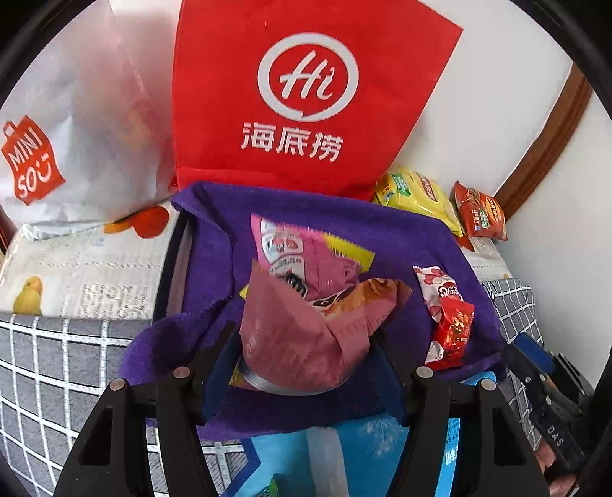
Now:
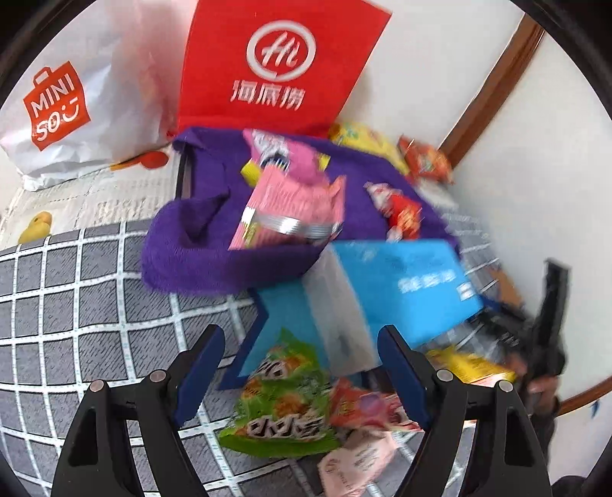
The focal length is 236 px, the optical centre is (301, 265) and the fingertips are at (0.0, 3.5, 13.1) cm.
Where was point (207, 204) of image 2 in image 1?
[198, 321]
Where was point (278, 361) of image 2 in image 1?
out of view
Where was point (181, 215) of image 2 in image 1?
[160, 342]
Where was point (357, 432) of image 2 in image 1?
out of view
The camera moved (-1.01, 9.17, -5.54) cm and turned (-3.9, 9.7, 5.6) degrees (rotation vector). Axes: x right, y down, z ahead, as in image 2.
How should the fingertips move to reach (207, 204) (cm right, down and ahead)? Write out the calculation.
In image 1: (198, 321)
Lens distortion: too large to triangulate
Depth by eye ≈ 19.4 cm
Right of the camera ≈ -8.4 cm
Down from the camera ≈ -5.4 cm
From the fingertips = (right, down, depth) − fingertips = (-8.4, -5.4, 19.4) − (0.0, 3.5, 13.1) = (-8.4, -8.9, 6.3) cm
Between the fingers? no
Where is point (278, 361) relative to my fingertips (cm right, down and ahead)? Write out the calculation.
In image 1: out of view, so can't triangulate
Depth by eye ≈ 11.6 cm
Right of the camera ≈ -1.2 cm
Down from the camera ≈ 5.0 cm
From the fingertips = (right, down, depth) − fingertips = (-1.2, 5.0, 11.6) − (0.0, 3.5, 13.1) = (-1.2, 1.5, -1.5) cm
Between the fingers? maybe
